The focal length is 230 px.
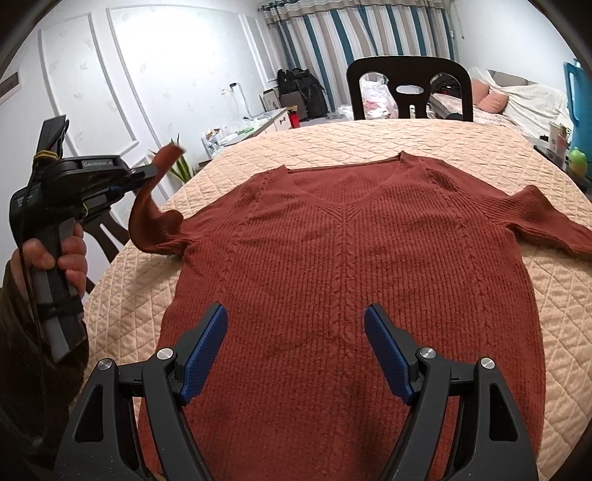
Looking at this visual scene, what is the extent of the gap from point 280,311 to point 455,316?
0.13 m

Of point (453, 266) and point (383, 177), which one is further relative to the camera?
point (383, 177)

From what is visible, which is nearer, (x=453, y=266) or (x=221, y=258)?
(x=453, y=266)

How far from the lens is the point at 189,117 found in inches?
62.55

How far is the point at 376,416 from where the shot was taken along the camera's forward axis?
0.10 meters

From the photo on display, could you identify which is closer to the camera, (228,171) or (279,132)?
(228,171)

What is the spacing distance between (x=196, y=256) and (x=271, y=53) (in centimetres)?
418.8

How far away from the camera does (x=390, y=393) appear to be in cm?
10.4

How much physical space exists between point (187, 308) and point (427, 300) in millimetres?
200

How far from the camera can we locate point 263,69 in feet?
8.83

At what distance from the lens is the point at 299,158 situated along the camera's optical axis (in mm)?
385

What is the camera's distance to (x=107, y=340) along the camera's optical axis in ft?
0.63

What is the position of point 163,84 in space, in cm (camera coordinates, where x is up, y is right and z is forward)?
(132.1, -105.0, 124.4)

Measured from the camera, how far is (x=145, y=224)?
0.808 feet

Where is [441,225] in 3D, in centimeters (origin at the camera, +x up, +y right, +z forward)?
(2.1, 13.6, 17.8)

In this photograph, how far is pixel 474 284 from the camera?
131mm

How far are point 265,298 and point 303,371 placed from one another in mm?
68
